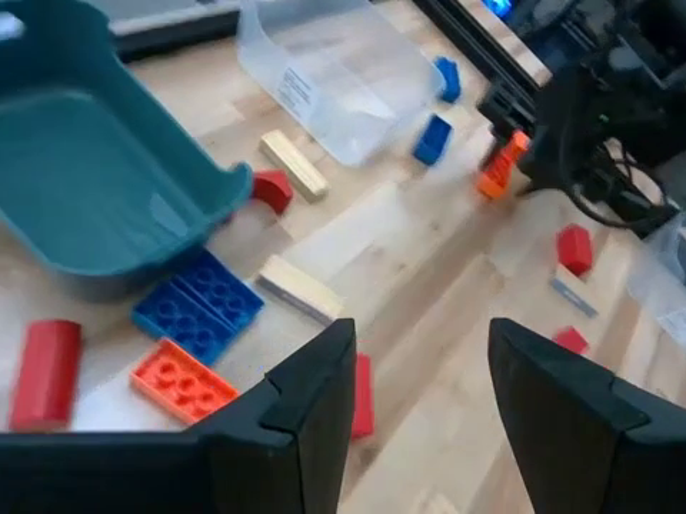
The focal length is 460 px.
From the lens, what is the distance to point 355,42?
61.1cm

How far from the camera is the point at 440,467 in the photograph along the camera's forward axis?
0.385 meters

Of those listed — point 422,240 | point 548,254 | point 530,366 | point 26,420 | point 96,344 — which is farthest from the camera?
point 548,254

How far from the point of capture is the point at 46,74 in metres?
0.384

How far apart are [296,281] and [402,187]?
0.638ft

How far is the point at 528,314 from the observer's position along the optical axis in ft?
1.680

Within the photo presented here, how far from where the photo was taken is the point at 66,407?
0.289 metres

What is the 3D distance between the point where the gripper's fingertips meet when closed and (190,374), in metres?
0.256

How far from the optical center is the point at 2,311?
1.030 ft

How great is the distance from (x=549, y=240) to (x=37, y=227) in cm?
55.0

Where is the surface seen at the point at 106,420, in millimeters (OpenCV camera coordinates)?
(-152, 106, 308)

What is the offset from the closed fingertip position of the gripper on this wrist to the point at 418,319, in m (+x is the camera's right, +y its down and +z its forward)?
(0.055, 0.041, 0.339)

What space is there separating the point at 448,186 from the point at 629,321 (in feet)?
1.012

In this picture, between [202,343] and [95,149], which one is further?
[95,149]

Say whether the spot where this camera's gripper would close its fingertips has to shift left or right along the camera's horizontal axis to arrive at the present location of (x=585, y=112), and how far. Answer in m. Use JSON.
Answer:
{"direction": "right", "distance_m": 0.203}

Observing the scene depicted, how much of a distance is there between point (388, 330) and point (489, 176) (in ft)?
0.837

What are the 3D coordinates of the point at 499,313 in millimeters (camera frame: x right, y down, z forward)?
(172, 62, 495)

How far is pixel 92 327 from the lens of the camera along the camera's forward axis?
0.330 m

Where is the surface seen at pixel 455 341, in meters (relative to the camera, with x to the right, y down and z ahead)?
(0.112, 0.085, 0.453)

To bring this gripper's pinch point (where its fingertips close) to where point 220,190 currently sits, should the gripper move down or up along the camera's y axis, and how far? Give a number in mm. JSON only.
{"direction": "up", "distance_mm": 72}

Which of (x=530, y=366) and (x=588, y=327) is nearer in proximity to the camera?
(x=530, y=366)

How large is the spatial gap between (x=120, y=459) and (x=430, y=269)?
1.513 feet

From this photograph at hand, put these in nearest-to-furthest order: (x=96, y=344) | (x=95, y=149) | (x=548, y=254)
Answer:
(x=96, y=344), (x=95, y=149), (x=548, y=254)

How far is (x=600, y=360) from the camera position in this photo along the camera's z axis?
1.731 feet

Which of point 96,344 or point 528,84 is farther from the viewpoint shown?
point 528,84

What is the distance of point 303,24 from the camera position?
0.574 meters

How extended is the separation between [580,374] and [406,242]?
0.418 m
